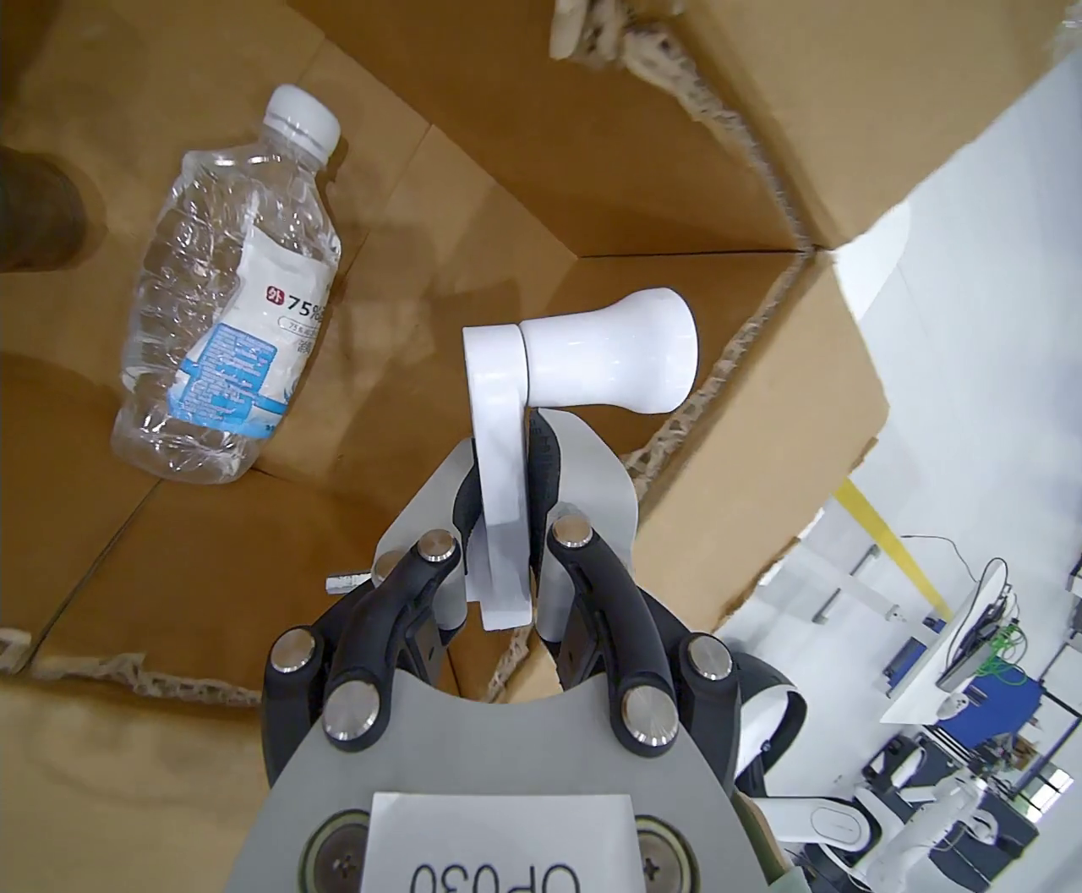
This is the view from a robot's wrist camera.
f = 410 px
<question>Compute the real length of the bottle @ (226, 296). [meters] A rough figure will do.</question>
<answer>Best guess, 0.19 m.</answer>
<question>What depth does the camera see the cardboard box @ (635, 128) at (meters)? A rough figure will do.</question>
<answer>Around 0.13 m.</answer>
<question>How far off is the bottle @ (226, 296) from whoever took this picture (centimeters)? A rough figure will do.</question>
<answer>Approximately 18 cm.</answer>
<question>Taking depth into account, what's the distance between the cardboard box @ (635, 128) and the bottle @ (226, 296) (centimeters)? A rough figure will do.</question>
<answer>Just about 18 cm.</answer>
